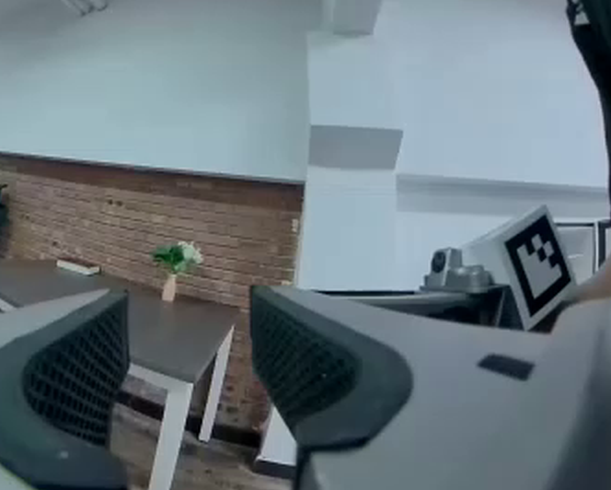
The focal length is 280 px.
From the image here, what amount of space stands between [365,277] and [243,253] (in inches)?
23.53

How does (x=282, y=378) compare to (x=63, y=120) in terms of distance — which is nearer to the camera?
(x=282, y=378)

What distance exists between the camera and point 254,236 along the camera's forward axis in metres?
1.48

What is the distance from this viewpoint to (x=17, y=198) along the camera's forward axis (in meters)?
1.32

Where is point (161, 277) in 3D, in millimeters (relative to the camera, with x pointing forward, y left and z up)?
(1423, 765, -212)

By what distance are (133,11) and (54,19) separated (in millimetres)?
957

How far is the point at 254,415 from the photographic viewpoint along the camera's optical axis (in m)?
1.45

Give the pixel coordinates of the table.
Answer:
(67, 291)

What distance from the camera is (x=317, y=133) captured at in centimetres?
118.4

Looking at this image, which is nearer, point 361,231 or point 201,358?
point 201,358

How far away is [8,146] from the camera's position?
1.18m

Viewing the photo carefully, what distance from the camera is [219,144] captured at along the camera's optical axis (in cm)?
132.7

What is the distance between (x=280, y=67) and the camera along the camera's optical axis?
1.36 meters

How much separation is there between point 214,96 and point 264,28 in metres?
0.56

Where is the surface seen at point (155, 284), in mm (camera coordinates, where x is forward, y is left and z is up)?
(1420, 795, -258)

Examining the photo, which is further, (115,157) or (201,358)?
(115,157)

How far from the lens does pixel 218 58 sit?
1.33 metres

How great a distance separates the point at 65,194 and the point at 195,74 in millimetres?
1218
